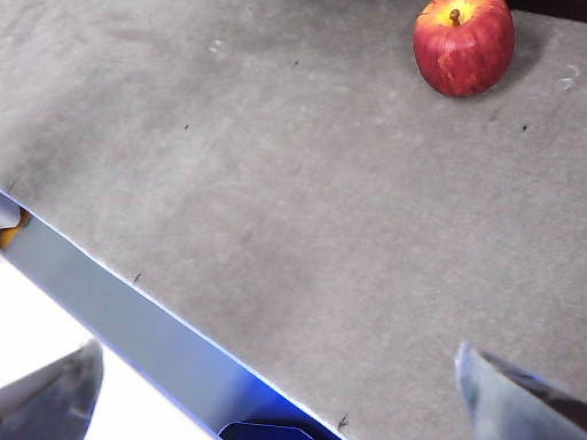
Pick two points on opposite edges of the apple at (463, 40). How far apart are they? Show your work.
Actual span ≈ 6.8 cm
Edge pixels: (413, 40), (514, 40)
Apparent span = 514 - 413 = 101 px
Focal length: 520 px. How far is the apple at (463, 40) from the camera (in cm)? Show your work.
Distance from the camera = focal length * actual span / apparent span = 520 * 6.8 / 101 = 35.0 cm
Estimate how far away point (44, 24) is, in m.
0.677
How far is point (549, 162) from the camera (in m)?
0.360
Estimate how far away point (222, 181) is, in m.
0.459
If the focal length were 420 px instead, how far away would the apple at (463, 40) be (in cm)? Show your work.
Distance from the camera = focal length * actual span / apparent span = 420 * 6.8 / 101 = 28.3 cm
